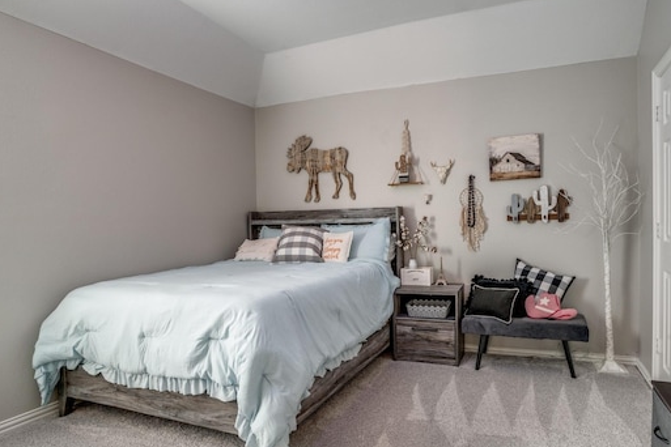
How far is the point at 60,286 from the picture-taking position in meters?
2.76

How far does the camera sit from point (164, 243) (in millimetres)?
3542

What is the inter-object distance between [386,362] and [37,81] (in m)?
3.06

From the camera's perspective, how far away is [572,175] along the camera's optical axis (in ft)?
11.3

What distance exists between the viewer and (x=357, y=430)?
234 centimetres

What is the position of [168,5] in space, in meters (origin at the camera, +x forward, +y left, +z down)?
(3.03, 1.15, -1.50)

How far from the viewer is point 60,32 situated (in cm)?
279

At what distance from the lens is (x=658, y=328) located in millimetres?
2742

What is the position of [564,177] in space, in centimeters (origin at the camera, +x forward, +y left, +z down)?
(347, -185, -38)

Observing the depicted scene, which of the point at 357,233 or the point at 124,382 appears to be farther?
the point at 357,233

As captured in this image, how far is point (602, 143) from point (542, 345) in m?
1.69

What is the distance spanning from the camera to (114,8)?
2.84 metres

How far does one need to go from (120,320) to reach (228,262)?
163cm

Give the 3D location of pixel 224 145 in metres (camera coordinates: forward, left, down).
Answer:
(4.24, 1.07, -0.75)

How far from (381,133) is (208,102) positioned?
1628mm

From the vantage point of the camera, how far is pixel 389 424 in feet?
7.86

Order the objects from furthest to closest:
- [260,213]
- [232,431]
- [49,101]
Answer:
[260,213]
[49,101]
[232,431]

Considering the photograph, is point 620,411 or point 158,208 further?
point 158,208

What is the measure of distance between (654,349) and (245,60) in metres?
3.91

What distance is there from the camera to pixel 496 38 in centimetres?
343

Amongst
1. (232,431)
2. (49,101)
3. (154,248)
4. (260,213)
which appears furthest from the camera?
(260,213)

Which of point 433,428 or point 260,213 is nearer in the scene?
point 433,428

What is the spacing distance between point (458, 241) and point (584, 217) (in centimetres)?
100
